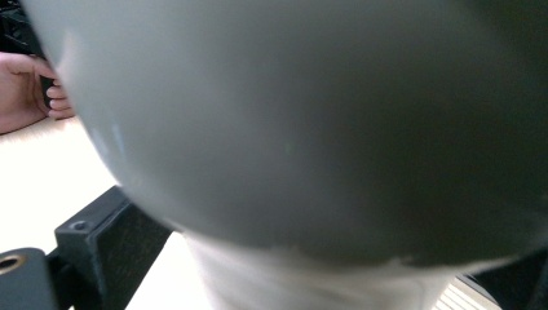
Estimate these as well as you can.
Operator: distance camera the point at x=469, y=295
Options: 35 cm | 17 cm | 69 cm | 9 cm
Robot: 17 cm
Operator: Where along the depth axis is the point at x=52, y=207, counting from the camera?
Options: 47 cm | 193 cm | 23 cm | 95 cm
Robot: 23 cm
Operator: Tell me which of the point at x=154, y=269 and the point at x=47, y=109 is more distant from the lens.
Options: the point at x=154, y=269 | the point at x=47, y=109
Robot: the point at x=47, y=109
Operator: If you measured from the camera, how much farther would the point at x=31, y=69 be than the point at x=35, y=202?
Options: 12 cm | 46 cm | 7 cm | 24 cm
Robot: 7 cm
